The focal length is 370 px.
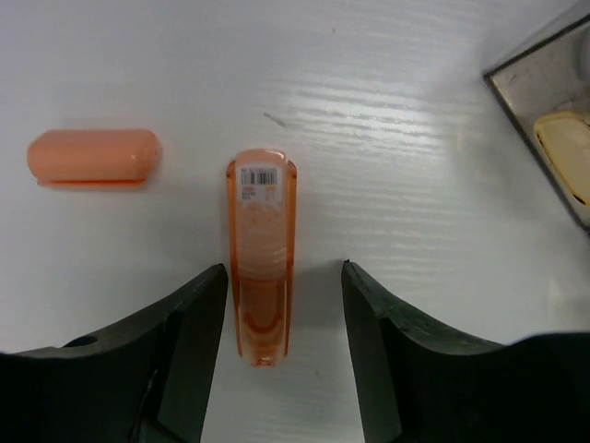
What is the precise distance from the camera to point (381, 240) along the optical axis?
0.152m

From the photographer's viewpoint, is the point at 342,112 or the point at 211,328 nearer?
the point at 211,328

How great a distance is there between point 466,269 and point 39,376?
0.496 feet

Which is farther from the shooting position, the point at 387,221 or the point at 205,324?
the point at 387,221

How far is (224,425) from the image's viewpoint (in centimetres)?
16.1

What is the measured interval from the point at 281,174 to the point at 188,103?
4.8 centimetres

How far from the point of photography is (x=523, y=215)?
152 mm

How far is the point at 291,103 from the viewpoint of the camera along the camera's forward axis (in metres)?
0.144

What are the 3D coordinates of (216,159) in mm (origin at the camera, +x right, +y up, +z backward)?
(-32, 26, -146)

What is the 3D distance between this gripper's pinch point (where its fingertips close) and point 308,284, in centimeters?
1.3

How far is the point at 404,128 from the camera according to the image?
0.146m

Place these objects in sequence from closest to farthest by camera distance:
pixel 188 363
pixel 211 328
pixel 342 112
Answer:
pixel 188 363
pixel 211 328
pixel 342 112

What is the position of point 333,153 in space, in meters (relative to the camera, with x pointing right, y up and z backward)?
(0.015, 0.028, -0.147)

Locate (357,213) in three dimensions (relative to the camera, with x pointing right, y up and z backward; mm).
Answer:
(25, 4, -150)

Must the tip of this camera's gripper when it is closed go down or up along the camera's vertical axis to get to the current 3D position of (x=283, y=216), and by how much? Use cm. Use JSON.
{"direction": "up", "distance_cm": 2.2}

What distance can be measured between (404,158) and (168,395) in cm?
11.8

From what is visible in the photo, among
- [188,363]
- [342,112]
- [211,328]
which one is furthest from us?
[342,112]

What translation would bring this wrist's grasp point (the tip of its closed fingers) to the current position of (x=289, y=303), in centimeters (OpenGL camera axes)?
(0.2, -1.4, -0.2)

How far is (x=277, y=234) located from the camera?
0.136 metres

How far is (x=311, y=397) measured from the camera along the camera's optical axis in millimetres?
160

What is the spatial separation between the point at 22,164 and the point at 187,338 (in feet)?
0.354

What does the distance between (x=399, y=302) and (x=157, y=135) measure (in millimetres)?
110

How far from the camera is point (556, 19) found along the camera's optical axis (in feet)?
0.464

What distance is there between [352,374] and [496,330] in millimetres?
66

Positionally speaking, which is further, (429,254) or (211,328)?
(429,254)

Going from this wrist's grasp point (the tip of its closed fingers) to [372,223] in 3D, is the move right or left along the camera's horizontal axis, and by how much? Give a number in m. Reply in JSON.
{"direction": "right", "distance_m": 0.037}

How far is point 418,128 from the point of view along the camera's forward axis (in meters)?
0.146
